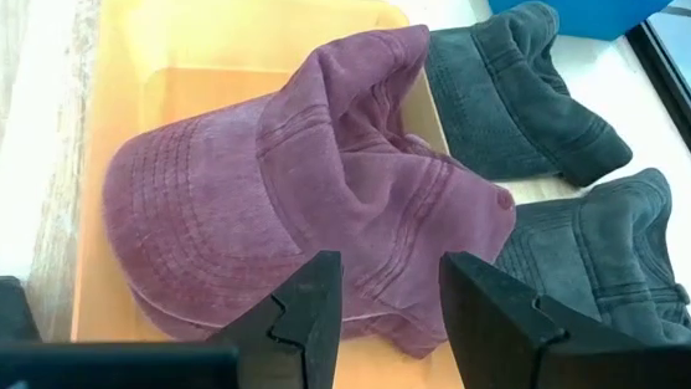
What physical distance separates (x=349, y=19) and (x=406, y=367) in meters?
0.233

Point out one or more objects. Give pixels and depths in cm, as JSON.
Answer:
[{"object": "cap", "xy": [312, 201], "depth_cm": 18.2}]

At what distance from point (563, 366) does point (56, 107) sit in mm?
305

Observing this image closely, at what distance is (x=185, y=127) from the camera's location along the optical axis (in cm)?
21.8

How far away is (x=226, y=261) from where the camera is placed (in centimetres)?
19.0

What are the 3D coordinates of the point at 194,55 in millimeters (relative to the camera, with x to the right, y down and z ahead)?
(-110, -101, 294)

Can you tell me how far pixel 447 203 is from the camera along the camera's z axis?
186 millimetres

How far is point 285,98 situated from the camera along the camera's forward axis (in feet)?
0.674

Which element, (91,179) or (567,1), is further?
(567,1)

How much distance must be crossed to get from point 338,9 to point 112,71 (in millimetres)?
146

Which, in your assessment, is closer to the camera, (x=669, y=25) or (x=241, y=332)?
(x=241, y=332)

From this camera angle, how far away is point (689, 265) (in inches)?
13.30

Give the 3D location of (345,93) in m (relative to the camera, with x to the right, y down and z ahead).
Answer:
(0.000, -0.052, 0.209)

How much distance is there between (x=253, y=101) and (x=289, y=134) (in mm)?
58

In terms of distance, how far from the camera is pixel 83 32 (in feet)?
0.931

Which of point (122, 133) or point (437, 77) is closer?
point (122, 133)

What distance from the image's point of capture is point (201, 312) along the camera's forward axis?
0.195 m

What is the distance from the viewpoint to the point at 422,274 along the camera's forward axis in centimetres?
19.5
